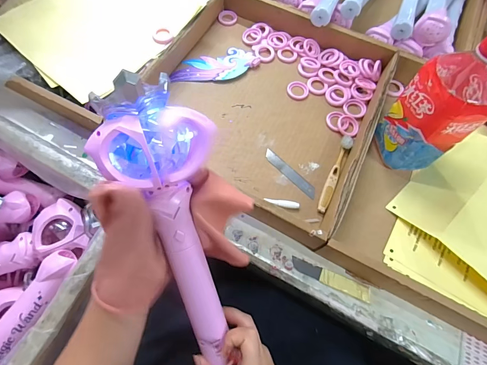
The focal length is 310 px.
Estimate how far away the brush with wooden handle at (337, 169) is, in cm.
47.9
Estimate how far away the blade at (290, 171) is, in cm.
48.1
